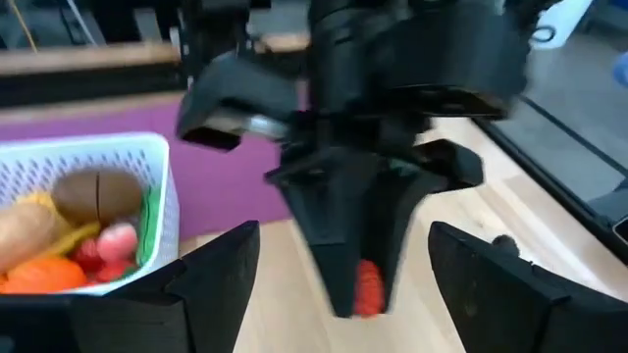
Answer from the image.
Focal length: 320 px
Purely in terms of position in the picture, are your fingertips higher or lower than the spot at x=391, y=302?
higher
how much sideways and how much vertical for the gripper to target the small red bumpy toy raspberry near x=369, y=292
1.5 centimetres right / 4.8 centimetres down
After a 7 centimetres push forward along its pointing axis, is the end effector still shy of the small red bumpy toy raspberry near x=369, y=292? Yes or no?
no
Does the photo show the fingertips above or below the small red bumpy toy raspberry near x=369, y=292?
above
